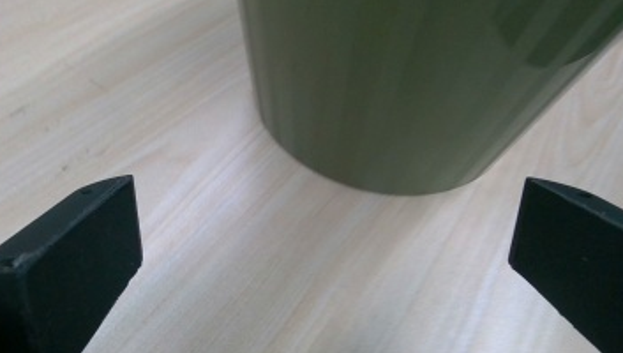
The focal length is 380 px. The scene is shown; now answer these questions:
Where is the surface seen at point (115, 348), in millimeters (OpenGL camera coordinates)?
(-79, -69, -151)

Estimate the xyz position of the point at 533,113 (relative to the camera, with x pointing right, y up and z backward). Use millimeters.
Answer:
(91, 26, -160)

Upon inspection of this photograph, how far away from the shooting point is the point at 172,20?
0.280 meters

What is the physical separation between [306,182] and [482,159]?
0.087m

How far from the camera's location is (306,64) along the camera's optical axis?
0.149 metres

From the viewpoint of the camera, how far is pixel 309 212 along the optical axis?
0.193 meters

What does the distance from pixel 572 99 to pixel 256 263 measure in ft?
0.762

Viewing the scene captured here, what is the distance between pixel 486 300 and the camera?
175 millimetres

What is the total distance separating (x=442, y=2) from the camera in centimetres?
10.8

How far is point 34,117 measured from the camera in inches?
8.51

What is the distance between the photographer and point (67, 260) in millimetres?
59

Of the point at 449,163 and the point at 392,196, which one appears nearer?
the point at 449,163

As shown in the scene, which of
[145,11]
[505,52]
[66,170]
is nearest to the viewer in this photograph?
[505,52]

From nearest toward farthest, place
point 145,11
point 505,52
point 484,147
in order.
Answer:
point 505,52
point 484,147
point 145,11

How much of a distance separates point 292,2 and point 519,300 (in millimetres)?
159

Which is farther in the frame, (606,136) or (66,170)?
(606,136)

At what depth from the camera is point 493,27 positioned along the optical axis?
0.113m

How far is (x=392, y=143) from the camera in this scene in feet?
0.544

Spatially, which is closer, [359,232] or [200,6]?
[359,232]

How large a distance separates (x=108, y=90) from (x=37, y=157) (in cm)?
5.9

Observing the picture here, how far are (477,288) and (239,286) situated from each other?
107mm

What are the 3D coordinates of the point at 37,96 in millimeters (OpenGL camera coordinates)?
(-170, 50, -226)
